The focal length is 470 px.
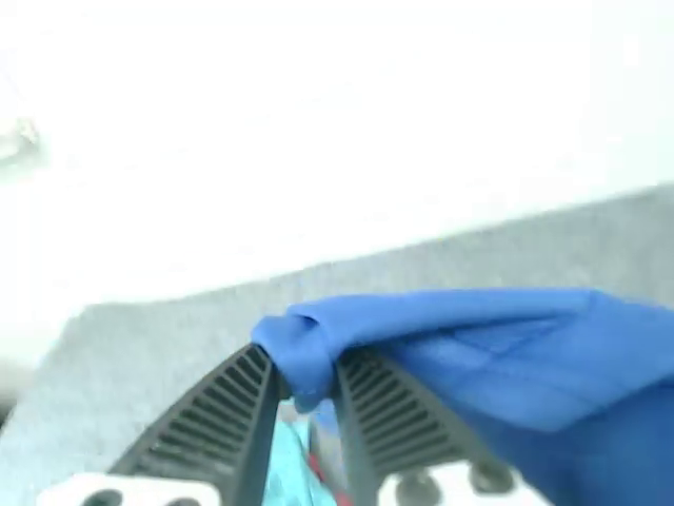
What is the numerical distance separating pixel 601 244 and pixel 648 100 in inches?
6.91

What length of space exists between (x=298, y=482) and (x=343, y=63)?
1.248ft

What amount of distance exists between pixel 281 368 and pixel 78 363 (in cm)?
58.2

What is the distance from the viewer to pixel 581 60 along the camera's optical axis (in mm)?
504

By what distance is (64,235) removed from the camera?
577 mm

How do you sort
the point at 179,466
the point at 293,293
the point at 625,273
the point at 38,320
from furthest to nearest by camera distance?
the point at 38,320, the point at 293,293, the point at 625,273, the point at 179,466

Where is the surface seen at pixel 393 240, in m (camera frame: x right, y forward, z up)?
(0.074, 0.606, 0.017)

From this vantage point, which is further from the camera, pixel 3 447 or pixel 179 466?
pixel 3 447

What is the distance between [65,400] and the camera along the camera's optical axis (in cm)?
55.2

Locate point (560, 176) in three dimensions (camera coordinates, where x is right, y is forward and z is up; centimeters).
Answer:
(27.1, 57.4, 9.4)

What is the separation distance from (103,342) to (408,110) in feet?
1.552

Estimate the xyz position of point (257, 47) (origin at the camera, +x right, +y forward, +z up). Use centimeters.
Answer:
(-7.5, 45.8, 19.8)

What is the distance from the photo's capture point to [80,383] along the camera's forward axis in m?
0.568

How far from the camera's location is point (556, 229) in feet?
1.819

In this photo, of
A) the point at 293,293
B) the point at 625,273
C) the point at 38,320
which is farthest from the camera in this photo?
the point at 38,320

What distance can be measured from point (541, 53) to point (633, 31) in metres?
0.101

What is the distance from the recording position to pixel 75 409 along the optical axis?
1.760 feet

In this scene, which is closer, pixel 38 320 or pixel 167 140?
pixel 167 140

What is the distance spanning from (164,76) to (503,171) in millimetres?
388

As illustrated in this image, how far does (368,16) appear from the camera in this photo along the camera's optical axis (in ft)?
1.481

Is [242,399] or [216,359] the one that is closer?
[242,399]

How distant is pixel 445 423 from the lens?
89 mm

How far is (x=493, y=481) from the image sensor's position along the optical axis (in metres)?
0.074
